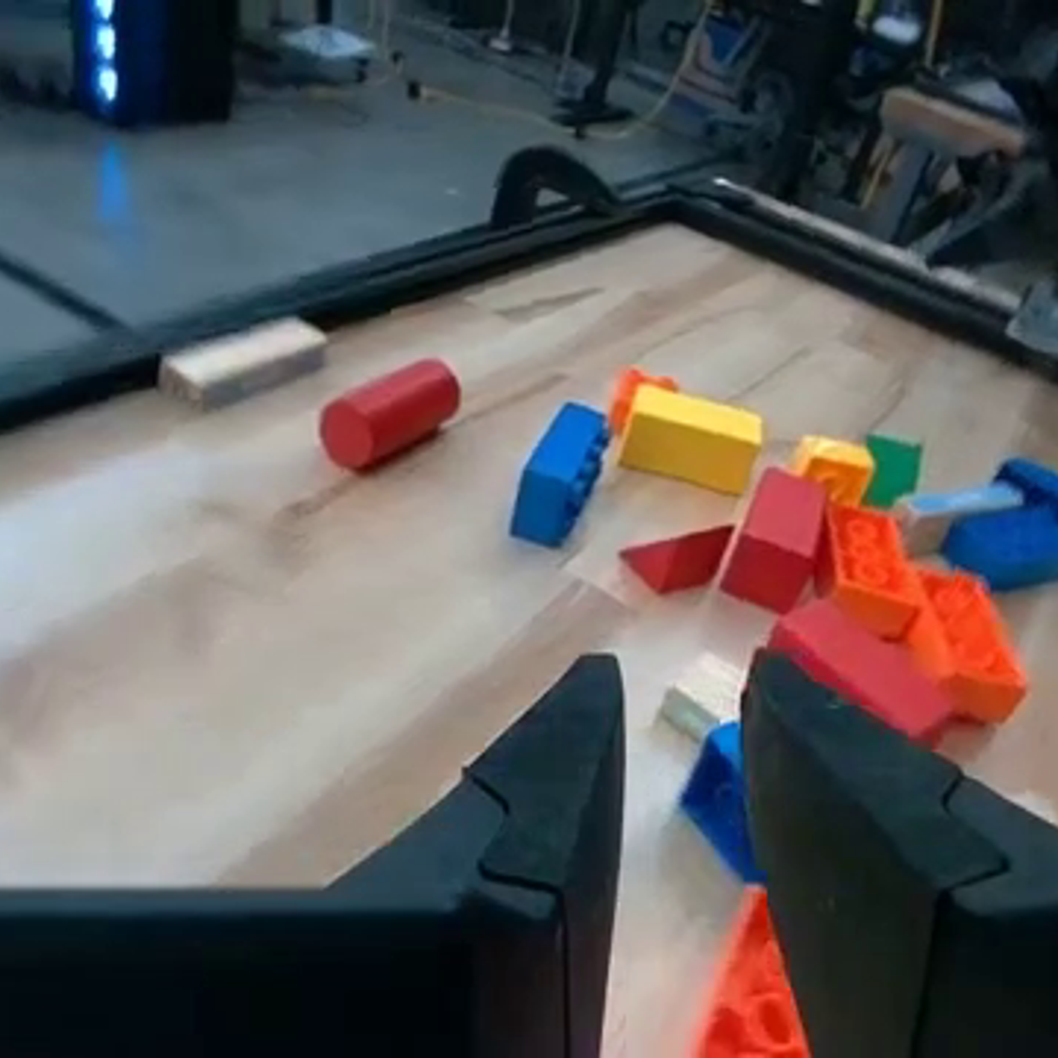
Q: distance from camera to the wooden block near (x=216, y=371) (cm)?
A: approx. 39.9cm
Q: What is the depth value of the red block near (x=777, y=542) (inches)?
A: approx. 14.5in
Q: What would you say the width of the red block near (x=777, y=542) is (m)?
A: approx. 0.032m
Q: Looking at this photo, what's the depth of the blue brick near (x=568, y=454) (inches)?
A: approx. 15.0in
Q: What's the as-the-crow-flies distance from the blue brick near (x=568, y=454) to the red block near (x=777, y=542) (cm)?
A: approx. 8.9cm
